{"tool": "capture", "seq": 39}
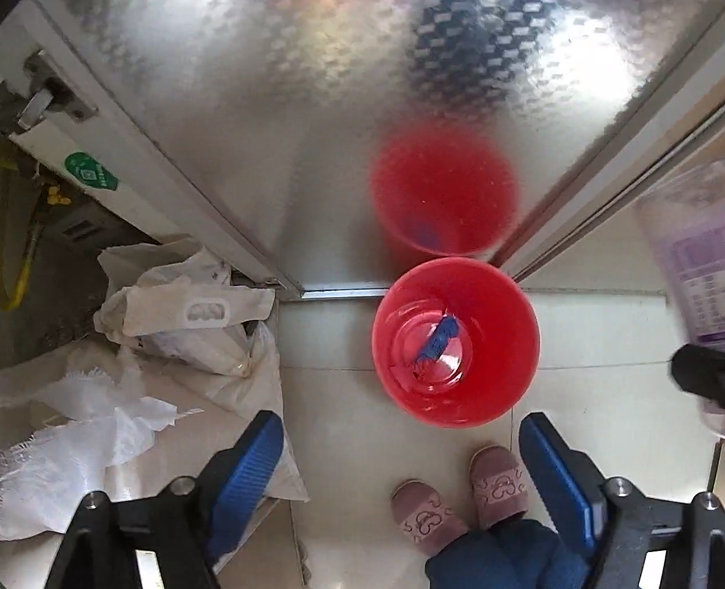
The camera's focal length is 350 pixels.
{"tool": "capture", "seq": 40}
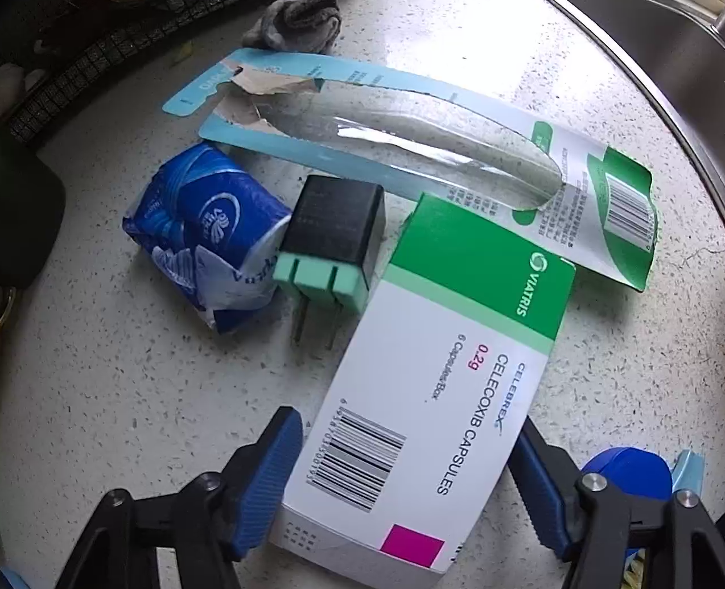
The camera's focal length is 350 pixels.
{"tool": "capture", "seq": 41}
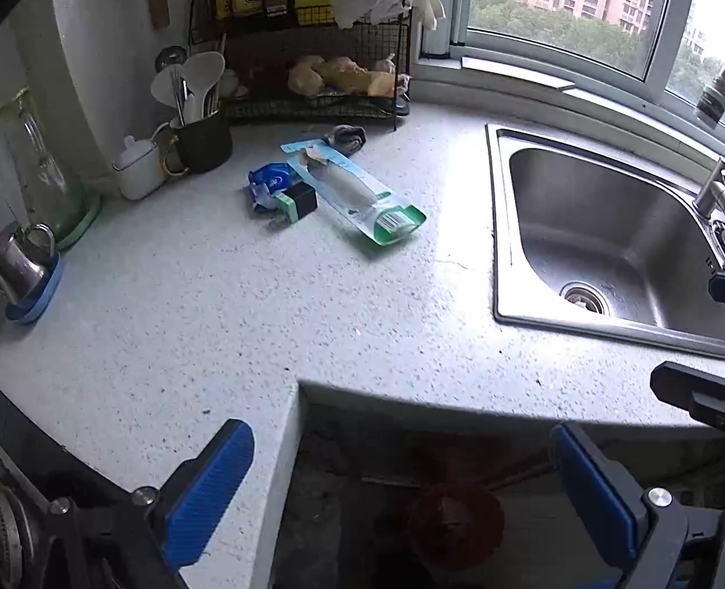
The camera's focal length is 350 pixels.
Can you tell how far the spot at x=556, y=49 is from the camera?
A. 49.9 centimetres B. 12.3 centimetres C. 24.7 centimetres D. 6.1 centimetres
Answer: A.
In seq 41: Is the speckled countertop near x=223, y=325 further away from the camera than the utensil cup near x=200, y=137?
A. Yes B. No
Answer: B.
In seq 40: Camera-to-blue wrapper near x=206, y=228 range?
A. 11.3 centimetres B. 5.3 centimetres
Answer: A.
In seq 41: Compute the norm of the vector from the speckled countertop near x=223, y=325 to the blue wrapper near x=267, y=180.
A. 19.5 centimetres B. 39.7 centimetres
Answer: A.
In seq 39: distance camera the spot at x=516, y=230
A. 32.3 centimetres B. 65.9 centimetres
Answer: A.
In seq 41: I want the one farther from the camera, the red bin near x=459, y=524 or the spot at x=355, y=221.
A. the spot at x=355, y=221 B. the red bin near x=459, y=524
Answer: B.
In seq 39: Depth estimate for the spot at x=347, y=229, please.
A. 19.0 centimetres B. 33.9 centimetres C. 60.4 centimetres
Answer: B.
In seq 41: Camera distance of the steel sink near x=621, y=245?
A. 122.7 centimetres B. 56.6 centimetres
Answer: B.
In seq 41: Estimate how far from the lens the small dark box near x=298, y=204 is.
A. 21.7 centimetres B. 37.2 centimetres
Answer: B.
